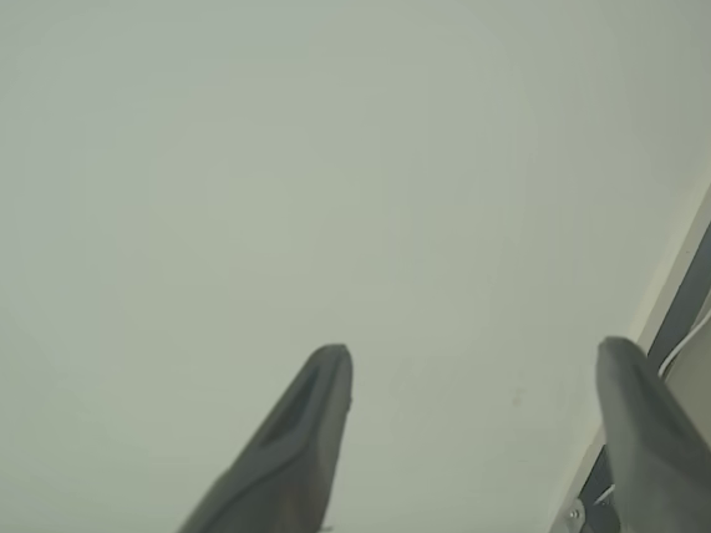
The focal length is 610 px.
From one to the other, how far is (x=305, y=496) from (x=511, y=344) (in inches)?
28.25

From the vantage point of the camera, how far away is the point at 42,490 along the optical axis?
847 mm

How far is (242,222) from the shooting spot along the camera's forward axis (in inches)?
26.31

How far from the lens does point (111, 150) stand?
624mm

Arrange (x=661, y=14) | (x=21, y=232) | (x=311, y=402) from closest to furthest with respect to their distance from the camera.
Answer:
1. (x=311, y=402)
2. (x=661, y=14)
3. (x=21, y=232)

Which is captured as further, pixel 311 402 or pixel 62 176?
pixel 62 176

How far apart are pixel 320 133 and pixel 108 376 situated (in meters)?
0.383

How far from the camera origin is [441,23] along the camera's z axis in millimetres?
571

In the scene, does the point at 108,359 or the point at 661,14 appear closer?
the point at 661,14

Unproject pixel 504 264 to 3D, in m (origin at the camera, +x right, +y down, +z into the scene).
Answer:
(0.174, -0.003, 0.707)

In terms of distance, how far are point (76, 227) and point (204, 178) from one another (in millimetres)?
137

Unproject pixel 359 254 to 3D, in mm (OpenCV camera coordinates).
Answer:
(5, -13, 693)

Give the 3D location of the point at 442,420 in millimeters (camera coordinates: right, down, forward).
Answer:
(118, 211, 829)

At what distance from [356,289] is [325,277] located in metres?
0.038

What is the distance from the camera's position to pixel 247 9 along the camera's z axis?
0.564 meters

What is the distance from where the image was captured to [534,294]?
73.0 cm

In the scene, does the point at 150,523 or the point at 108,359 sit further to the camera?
the point at 150,523

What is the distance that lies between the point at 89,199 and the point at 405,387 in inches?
16.27

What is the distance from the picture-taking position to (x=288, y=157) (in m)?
0.633

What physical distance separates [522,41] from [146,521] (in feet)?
2.583

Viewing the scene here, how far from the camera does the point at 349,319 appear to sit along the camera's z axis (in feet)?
2.421

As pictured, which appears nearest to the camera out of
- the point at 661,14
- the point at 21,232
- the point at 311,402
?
the point at 311,402

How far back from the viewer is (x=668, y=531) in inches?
2.74
